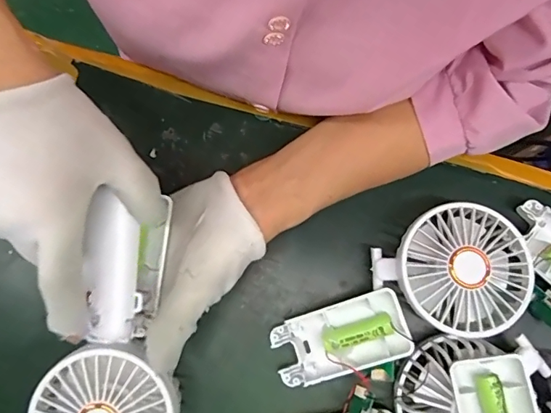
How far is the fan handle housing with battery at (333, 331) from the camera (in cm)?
31.9
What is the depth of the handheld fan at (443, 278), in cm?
32.6
